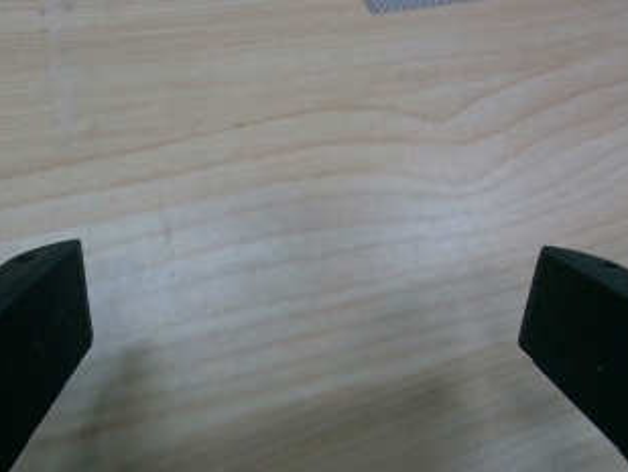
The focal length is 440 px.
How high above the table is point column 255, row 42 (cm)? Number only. 0.0
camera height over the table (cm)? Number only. 11.0
